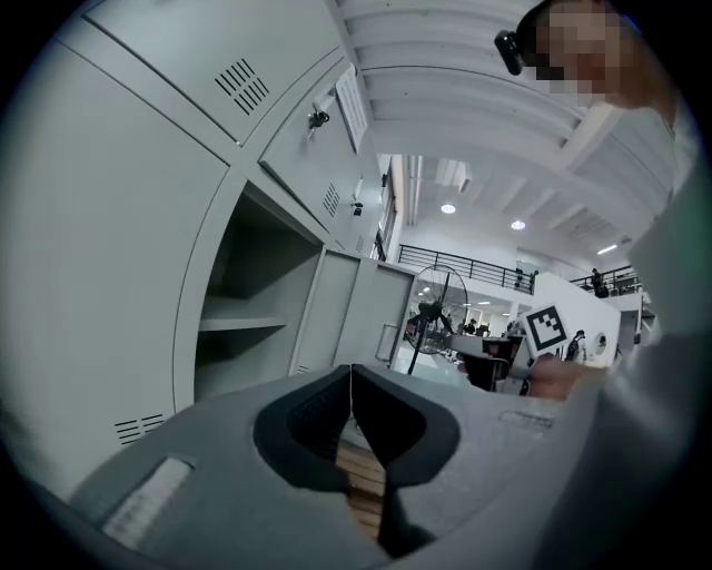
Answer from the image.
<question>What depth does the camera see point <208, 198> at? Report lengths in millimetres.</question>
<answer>140 millimetres</answer>
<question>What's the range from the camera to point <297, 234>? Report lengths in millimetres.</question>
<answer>451 millimetres</answer>
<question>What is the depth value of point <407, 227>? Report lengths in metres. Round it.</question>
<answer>6.19 metres</answer>
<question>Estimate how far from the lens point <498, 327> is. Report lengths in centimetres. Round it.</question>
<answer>513 centimetres</answer>
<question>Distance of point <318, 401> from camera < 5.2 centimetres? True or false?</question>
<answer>false</answer>
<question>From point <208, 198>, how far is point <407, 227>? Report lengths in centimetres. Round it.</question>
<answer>677 centimetres</answer>
